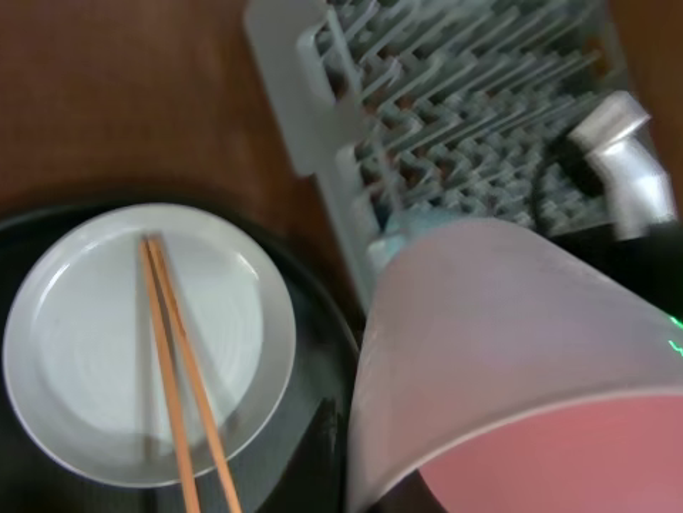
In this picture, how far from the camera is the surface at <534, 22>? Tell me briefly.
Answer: The surface at <534, 22> is at a depth of 555 mm.
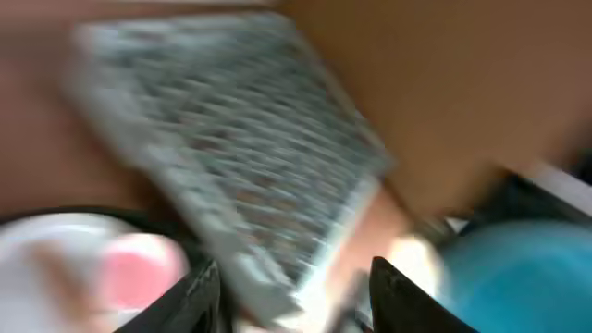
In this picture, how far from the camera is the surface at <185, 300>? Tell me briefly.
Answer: The surface at <185, 300> is at a depth of 68 mm.
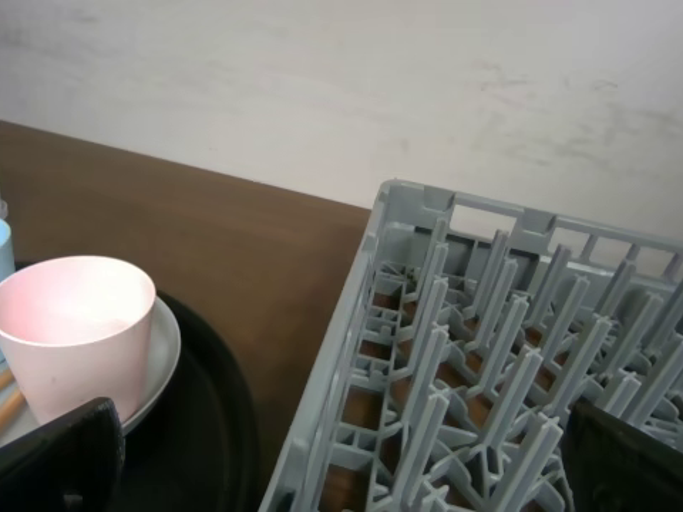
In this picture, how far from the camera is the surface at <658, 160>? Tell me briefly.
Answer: The surface at <658, 160> is at a depth of 532 mm.
